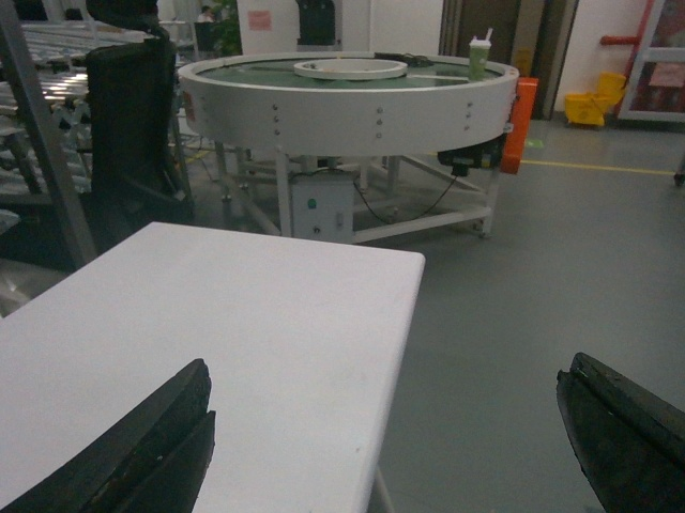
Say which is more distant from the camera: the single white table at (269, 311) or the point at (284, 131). point at (284, 131)
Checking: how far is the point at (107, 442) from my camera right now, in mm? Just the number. 71
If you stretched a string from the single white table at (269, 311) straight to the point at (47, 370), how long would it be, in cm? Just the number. 24.6
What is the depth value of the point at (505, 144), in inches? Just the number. 79.8
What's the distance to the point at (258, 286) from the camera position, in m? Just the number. 0.605
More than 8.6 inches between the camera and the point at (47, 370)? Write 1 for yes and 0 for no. 1
